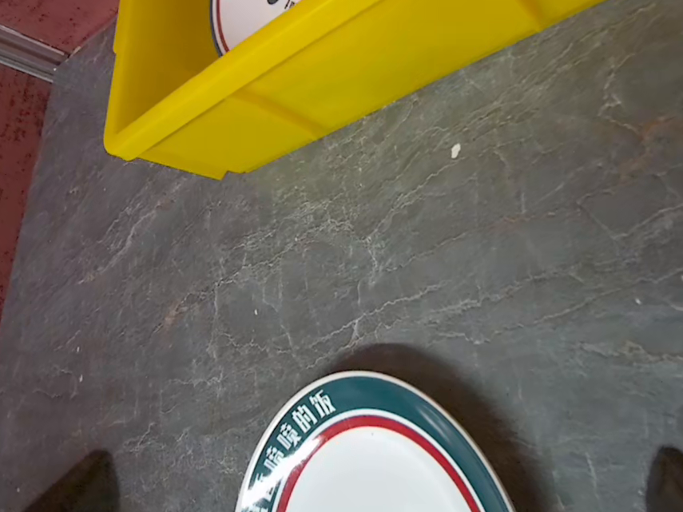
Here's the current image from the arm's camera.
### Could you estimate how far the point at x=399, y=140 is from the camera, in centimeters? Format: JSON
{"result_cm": 30.5}

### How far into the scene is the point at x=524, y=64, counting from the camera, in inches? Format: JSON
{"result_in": 10.0}

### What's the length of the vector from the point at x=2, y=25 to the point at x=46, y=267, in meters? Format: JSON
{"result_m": 0.358}

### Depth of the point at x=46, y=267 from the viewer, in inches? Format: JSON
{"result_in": 25.2}

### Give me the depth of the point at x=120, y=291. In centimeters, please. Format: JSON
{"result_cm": 50.8}

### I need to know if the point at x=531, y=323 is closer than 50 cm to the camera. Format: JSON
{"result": true}

